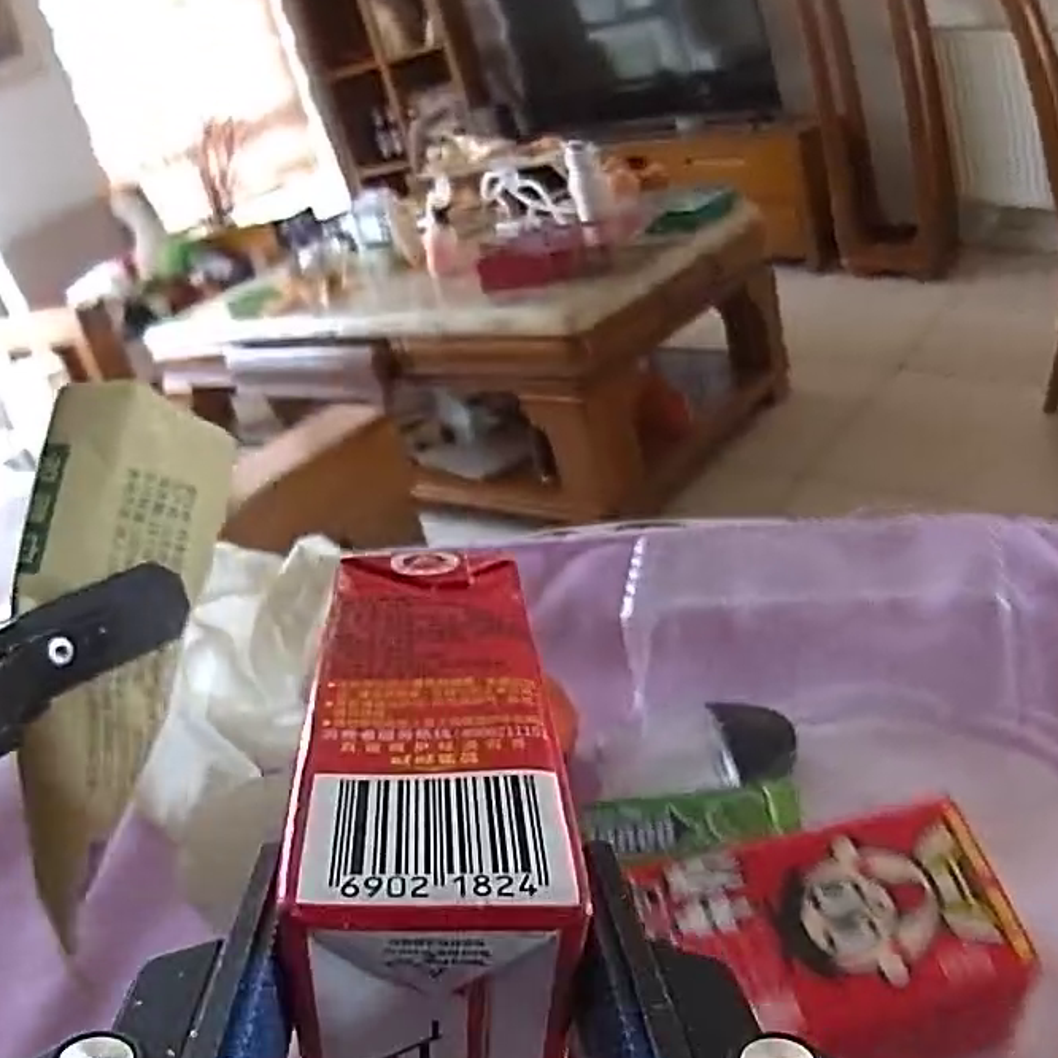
If the arm on the image's left takes whichever of the two is further left, which does it take, the green packet near <650, 826> or the barcode? The barcode
Would a depth camera at this viewpoint give the green packet near <650, 826> a greater depth reading than the barcode? Yes
If a sonar at the camera pinged, whose echo would come back first, the green packet near <650, 826> or the barcode? The barcode
On the horizontal interval spanning the centers of the barcode and the green packet near <650, 826>, which end, right or left, is the green packet near <650, 826> at? Right
